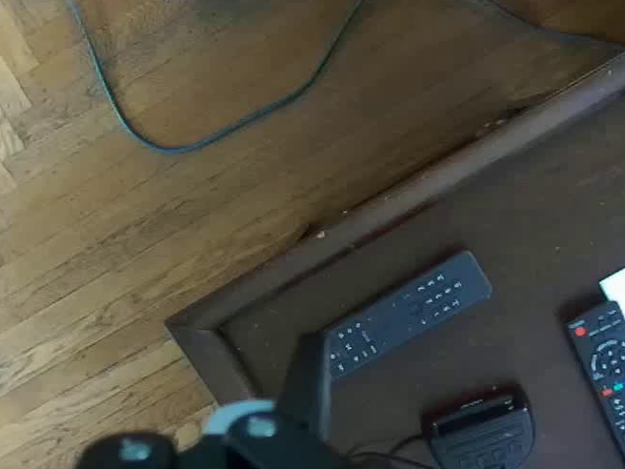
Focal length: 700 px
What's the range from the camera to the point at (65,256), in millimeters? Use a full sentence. The range from the camera to the point at (65,256) is 1361 mm.
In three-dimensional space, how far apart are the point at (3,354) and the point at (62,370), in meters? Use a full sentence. The 3D distance between the point at (3,354) and the point at (62,370) comes to 0.11 m.
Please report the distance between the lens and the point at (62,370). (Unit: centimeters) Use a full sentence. Relative to the camera, the point at (62,370) sits at a depth of 141 cm.
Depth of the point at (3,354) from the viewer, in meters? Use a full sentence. From the lens, the point at (3,354) is about 1.41 m away.
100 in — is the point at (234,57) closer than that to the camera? Yes
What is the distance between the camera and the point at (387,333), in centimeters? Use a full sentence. Looking through the camera, the point at (387,333) is about 61 cm away.
